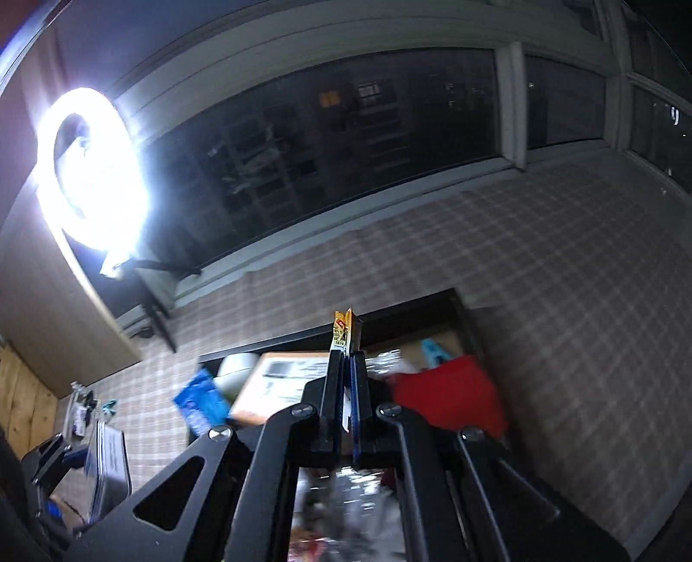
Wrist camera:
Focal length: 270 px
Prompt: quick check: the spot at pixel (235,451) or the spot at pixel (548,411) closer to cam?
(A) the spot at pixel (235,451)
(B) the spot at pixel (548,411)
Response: (A) the spot at pixel (235,451)

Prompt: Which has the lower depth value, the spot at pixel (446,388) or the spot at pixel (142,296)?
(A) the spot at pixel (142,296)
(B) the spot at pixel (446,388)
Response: (B) the spot at pixel (446,388)

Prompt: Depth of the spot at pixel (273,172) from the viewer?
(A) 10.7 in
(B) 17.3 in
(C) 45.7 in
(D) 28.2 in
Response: (B) 17.3 in

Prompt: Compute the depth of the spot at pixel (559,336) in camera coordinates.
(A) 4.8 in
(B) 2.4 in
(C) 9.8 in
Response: (C) 9.8 in

